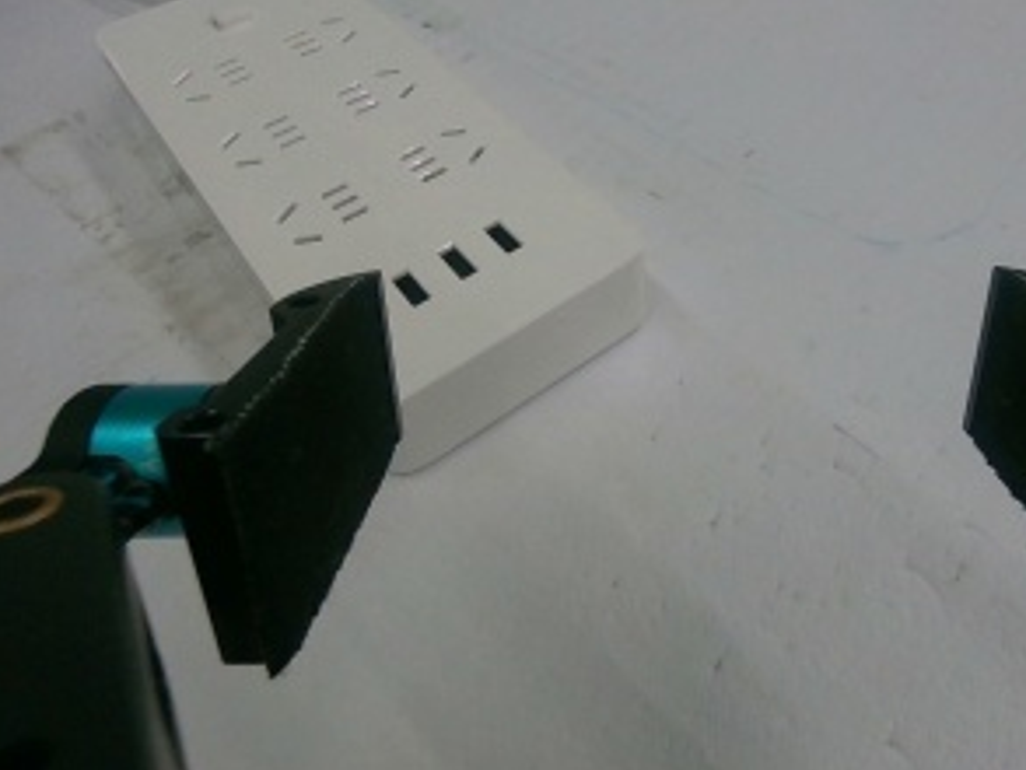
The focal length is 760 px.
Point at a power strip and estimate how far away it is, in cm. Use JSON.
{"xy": [362, 173], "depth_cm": 21.9}
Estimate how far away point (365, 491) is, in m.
0.099
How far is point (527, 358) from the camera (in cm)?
19.2
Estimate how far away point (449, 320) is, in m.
0.185
